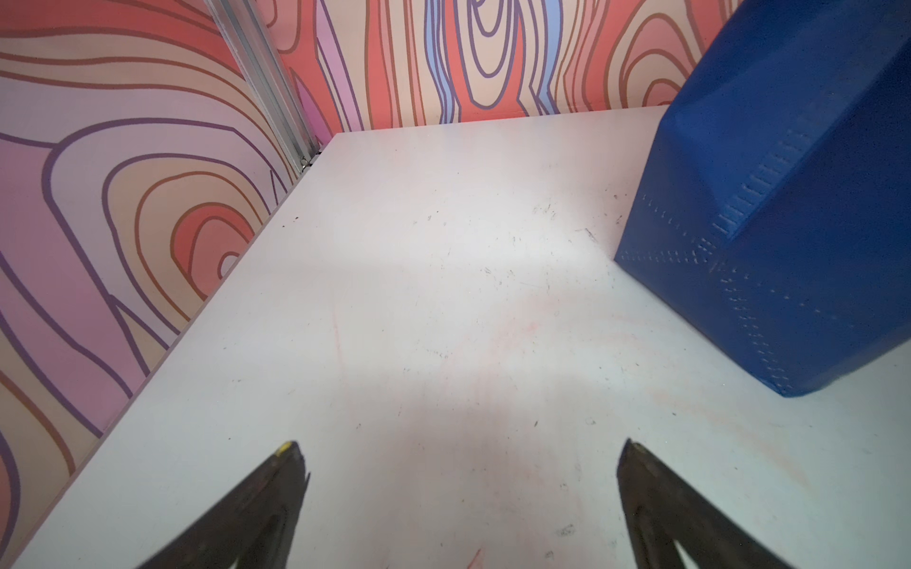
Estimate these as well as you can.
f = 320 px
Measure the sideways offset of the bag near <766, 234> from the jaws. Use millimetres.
Probably 131 millimetres right.
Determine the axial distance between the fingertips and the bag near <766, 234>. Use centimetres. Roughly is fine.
Looks like 7 centimetres.
